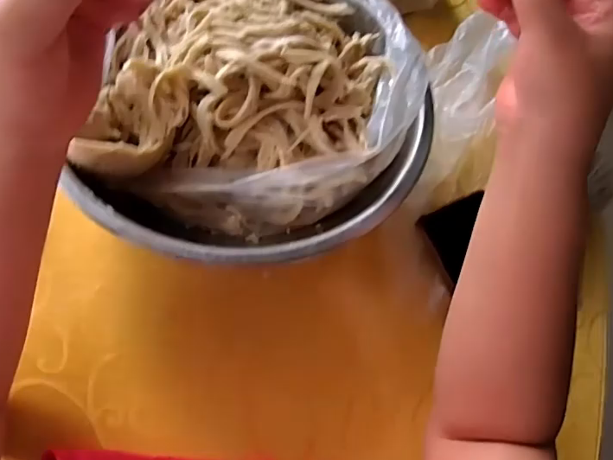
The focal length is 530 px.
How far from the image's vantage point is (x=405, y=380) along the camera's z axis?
1.279 ft

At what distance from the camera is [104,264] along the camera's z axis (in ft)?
1.222

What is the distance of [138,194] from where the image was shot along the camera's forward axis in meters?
0.361

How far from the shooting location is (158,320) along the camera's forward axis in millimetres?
367

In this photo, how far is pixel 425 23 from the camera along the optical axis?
52.9 centimetres

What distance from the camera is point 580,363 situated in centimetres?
43.3

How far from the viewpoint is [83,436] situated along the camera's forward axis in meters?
0.329

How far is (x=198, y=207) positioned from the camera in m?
0.353
